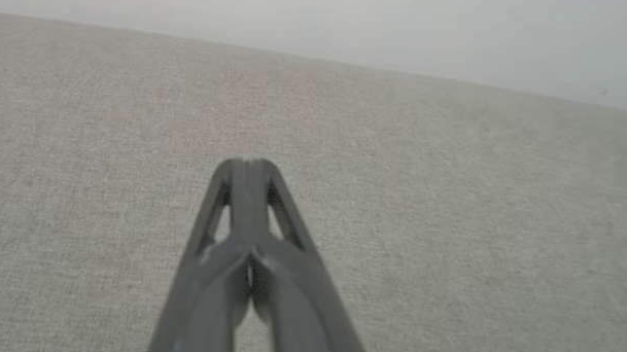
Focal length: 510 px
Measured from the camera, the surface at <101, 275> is 23.3 cm away.
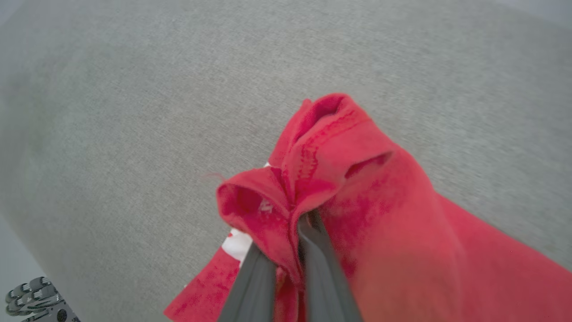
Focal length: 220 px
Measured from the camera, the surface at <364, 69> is 18.5 cm away.
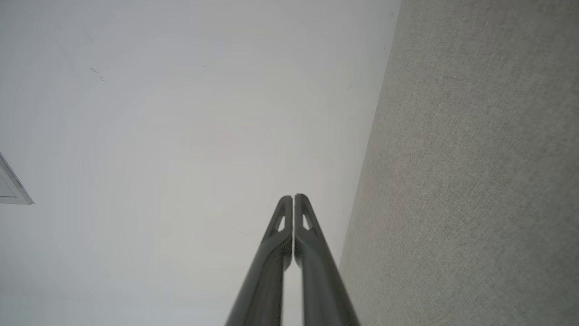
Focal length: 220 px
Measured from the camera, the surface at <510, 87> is 13.9 cm away.
